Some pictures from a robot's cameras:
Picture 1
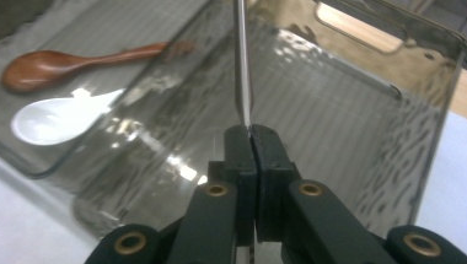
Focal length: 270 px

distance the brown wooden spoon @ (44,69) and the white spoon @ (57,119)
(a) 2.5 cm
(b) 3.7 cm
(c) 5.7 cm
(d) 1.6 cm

c

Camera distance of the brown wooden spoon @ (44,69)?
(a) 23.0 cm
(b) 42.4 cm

a

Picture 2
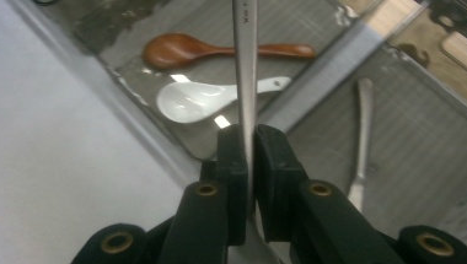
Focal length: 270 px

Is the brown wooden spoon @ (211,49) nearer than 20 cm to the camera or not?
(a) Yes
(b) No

b

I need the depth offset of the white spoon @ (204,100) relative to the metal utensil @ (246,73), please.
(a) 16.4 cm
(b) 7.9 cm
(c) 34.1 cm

a

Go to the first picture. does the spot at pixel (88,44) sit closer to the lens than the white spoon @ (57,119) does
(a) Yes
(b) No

b

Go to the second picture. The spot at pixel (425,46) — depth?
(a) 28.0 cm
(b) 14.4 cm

a

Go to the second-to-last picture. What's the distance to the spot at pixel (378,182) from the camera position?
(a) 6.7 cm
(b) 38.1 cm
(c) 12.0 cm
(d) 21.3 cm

d

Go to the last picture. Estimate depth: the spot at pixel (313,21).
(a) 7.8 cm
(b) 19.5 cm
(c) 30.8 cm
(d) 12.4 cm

c

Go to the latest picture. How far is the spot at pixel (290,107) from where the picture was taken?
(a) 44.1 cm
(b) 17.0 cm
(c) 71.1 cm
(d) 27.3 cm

d

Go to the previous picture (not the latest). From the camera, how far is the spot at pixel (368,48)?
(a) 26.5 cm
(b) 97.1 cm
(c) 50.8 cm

a

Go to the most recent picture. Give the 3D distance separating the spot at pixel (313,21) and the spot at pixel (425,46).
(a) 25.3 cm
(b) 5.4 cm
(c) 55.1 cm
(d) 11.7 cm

d

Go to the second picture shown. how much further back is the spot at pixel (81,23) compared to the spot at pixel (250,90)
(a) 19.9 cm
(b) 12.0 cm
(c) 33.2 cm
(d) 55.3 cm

a

